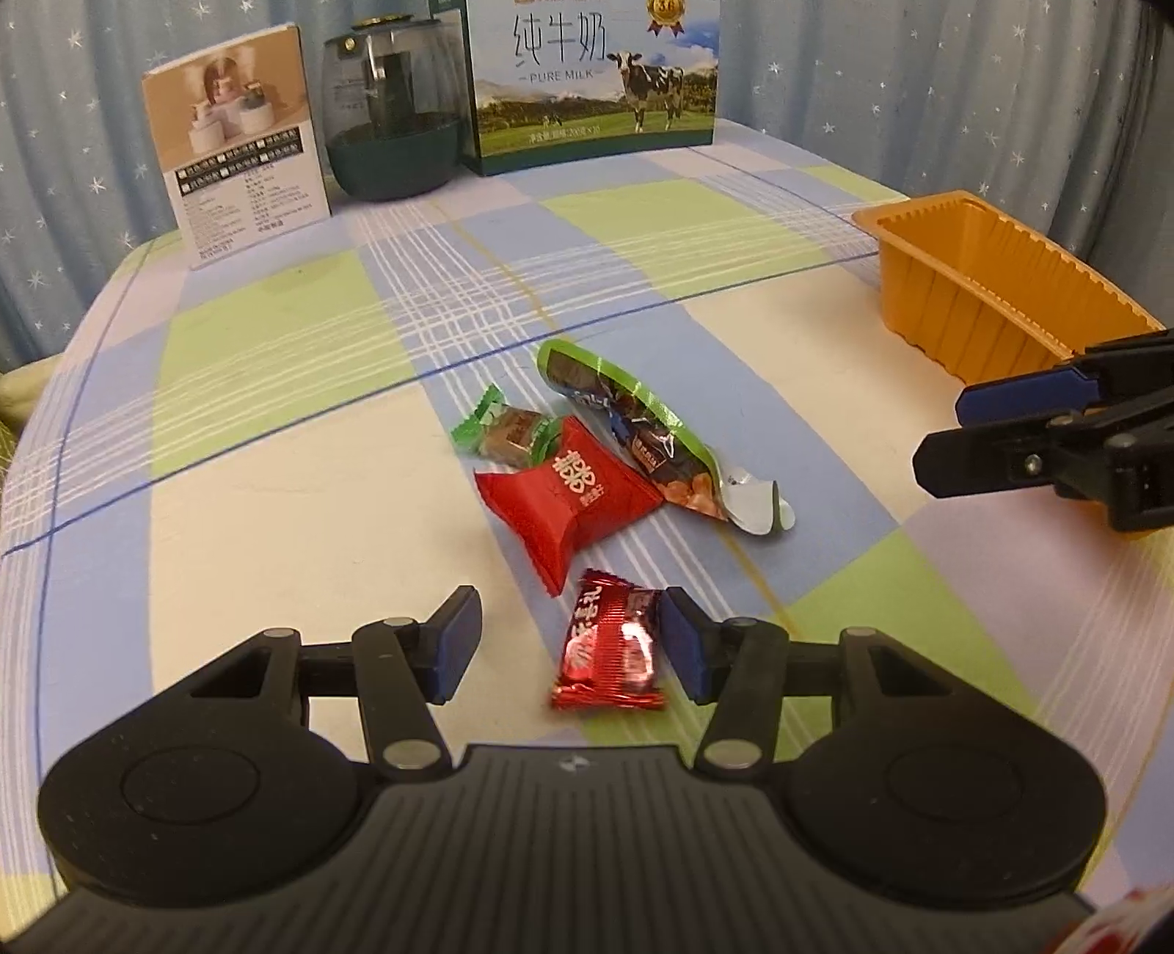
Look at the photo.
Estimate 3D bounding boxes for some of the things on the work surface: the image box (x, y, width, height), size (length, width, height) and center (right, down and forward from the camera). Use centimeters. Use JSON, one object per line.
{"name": "green snack packet", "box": [536, 339, 259, 196], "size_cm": [10.4, 2.0, 4.2], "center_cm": [2.5, -0.9, 19.5]}

